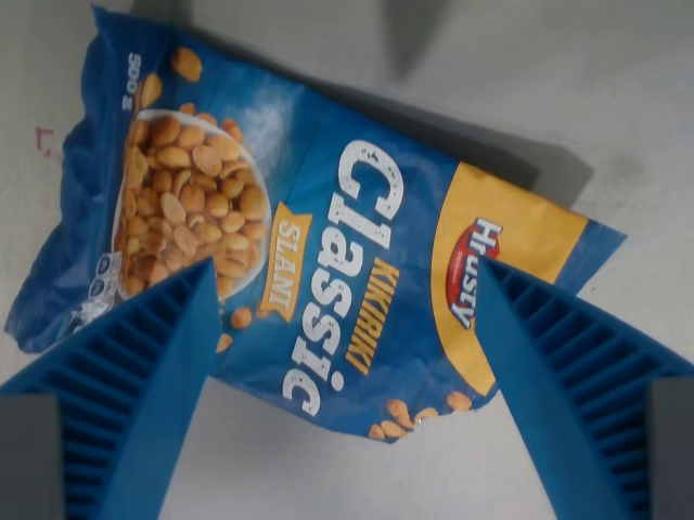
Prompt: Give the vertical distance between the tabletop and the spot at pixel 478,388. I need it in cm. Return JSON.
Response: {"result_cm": 3.6}

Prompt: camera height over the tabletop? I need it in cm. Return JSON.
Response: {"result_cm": 27.7}

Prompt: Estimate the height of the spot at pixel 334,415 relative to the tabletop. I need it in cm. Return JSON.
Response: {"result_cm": 2.4}

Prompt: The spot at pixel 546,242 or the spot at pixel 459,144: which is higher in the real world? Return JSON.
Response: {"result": "spot at pixel 546,242"}

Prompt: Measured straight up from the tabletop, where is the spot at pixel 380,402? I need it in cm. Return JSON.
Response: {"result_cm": 2.9}

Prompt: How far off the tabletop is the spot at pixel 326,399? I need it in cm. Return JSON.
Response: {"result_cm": 2.3}

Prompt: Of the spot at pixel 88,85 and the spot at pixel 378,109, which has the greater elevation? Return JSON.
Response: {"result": "spot at pixel 88,85"}

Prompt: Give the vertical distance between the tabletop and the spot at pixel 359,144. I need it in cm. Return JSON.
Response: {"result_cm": 1.6}

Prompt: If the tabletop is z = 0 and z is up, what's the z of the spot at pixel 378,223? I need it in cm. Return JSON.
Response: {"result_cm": 1.9}

